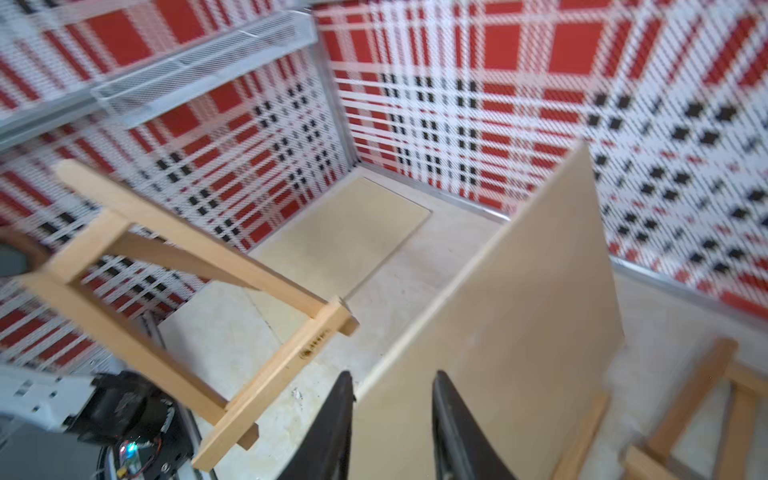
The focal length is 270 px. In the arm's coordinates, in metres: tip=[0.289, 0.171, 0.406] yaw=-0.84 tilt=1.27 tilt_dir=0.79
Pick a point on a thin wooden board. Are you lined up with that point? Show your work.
Thin wooden board: at (519, 311)
Going straight down, the gripper lands at: (422, 466)
Offset right in the image ≈ 0.101 m
Offset up in the image ≈ 0.105 m
Image right, in the arm's axes = (cos(yaw), sin(yaw)) = (cos(-0.84), sin(-0.84)) = (0.667, -0.745)
Image up, in the arm's axes = (-sin(yaw), cos(yaw)) = (0.745, 0.667)
Move = offset right × image right + offset up × image up = 0.101 × (0.667, -0.745) + 0.105 × (0.745, 0.667) = (0.146, -0.005) m
Goal = tip + move = (0.289, 0.171) + (0.146, -0.005) = (0.435, 0.166) m
Distance to move = √(0.146² + (-0.005)²) = 0.146 m
Lined up (within 0.02 m)? 0.146 ≥ 0.02, so no
